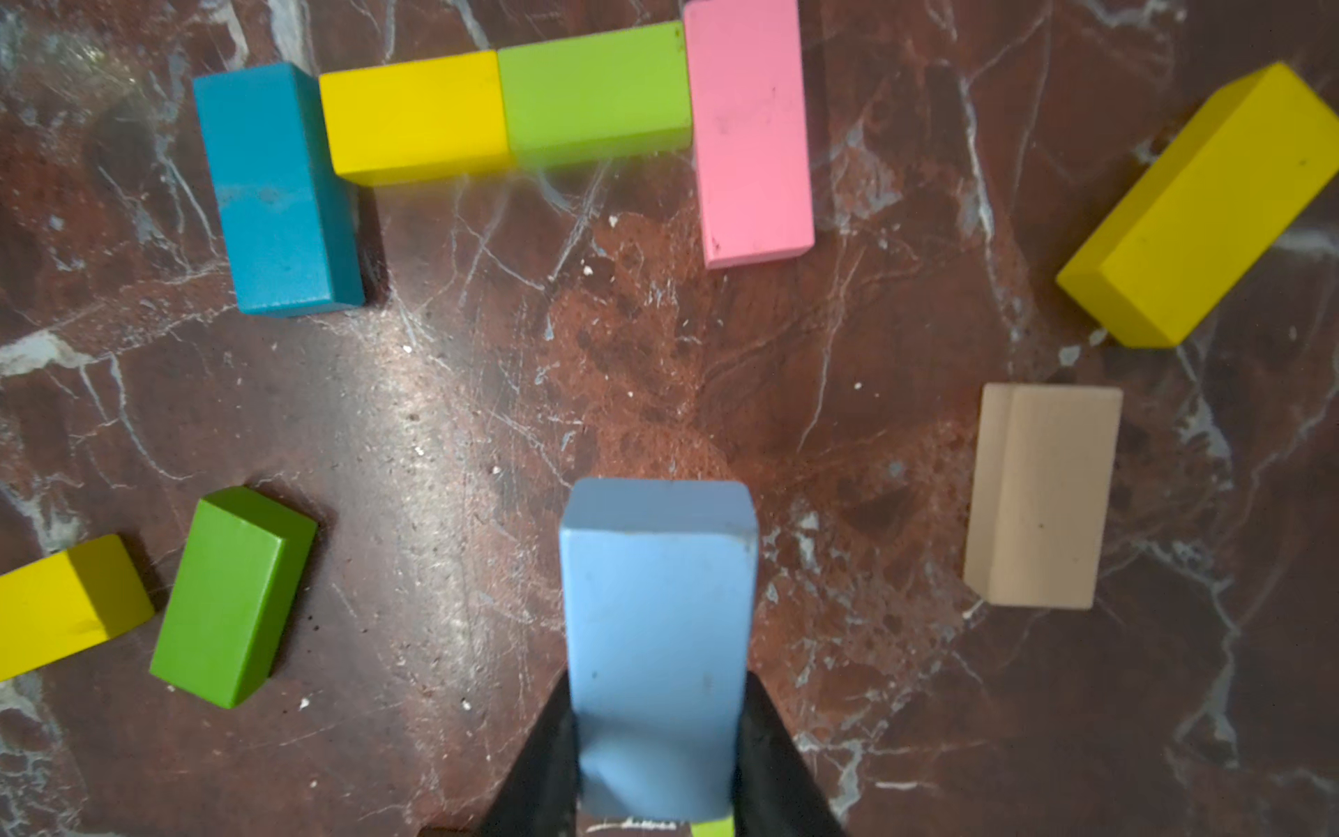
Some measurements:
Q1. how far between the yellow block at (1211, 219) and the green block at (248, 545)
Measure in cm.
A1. I get 28.1 centimetres.

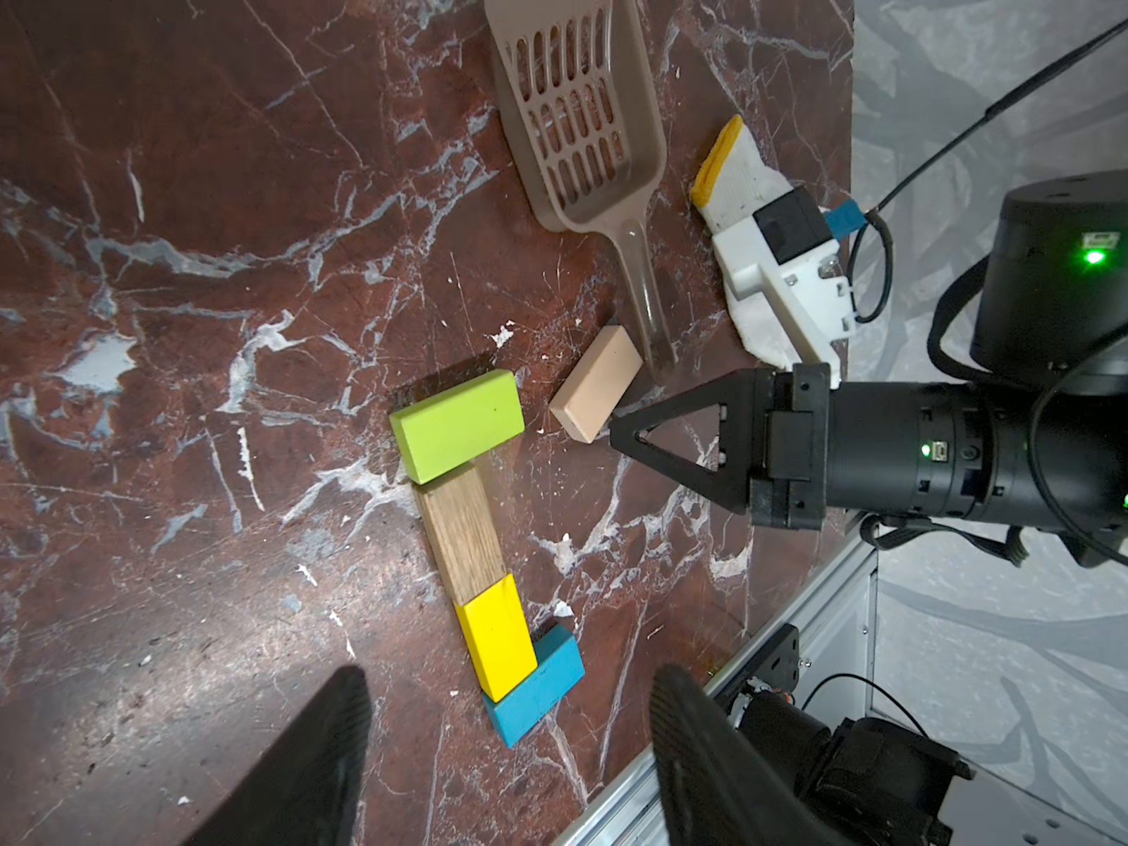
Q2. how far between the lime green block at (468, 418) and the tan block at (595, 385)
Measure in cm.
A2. I get 8.2 centimetres.

